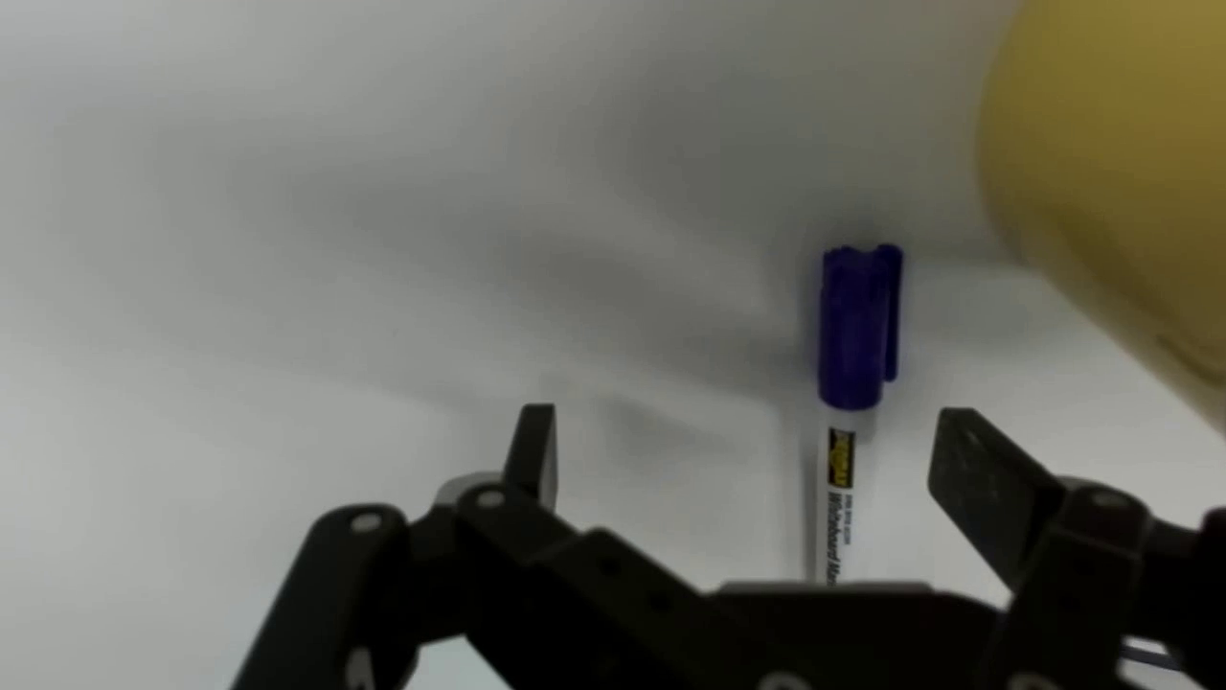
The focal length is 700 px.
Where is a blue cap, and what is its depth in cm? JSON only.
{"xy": [862, 274], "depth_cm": 15.7}
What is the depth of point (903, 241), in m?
0.16
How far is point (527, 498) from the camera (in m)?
0.12
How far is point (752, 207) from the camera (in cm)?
16.0
